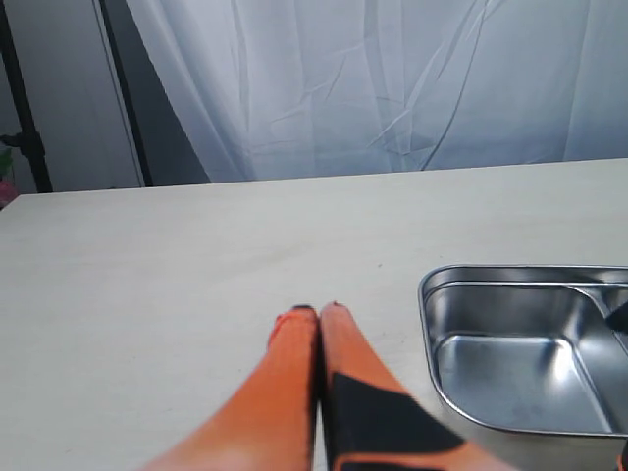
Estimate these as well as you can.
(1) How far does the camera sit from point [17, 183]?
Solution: about 92.9 centimeters
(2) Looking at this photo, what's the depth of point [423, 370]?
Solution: about 36.7 centimeters
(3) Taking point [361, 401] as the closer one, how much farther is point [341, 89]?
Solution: about 65.8 centimeters
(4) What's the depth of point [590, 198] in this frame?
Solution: about 59.4 centimeters
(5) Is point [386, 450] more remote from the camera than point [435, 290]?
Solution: no
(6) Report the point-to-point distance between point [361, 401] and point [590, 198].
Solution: about 61.7 centimeters
